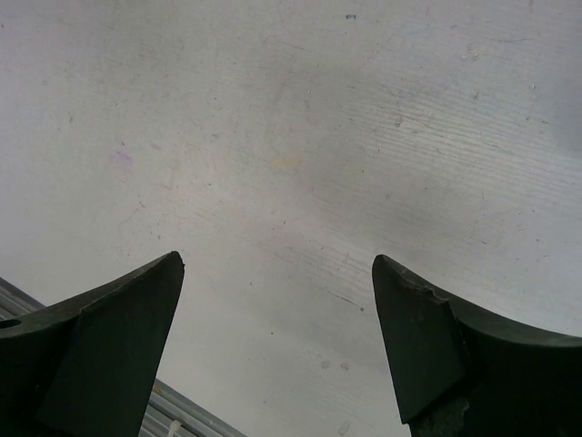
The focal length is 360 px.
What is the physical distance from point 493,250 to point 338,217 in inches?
4.01

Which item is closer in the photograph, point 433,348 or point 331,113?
point 433,348

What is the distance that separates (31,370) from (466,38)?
0.256 metres

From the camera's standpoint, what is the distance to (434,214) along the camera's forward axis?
0.233m

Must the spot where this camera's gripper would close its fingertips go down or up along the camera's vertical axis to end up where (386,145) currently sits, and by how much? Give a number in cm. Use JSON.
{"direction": "up", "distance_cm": 6.9}

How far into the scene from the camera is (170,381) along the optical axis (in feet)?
1.093

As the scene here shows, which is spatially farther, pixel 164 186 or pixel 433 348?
pixel 164 186

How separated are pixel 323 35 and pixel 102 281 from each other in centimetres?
29.9

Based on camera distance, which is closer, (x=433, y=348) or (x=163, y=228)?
(x=433, y=348)

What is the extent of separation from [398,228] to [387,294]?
122 mm

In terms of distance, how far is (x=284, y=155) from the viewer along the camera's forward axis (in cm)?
26.5

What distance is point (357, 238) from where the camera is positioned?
0.253m

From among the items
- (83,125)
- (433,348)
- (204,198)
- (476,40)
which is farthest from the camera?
(83,125)

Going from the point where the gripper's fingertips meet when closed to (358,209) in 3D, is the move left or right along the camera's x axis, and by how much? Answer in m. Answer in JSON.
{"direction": "right", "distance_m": 0.054}

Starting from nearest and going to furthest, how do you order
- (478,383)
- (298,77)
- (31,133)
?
(478,383) < (298,77) < (31,133)

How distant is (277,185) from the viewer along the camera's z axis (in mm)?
270

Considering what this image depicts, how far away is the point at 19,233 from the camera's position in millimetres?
384

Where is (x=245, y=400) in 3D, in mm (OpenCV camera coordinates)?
(-40, 152, 306)

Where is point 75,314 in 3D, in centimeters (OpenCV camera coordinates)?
(-5.0, 2.1, 8.2)

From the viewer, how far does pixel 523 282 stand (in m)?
0.220

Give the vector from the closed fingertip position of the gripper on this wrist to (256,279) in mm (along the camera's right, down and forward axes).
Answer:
(-21, 28, 137)

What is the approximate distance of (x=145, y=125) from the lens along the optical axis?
0.306m

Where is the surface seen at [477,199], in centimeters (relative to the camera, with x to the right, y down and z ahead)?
(11.8, -1.5, 22.3)

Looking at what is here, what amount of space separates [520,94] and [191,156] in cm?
23.5

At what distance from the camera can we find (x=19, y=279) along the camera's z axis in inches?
15.50

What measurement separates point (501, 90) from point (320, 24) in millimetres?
125

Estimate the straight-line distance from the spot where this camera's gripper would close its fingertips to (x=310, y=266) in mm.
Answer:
122
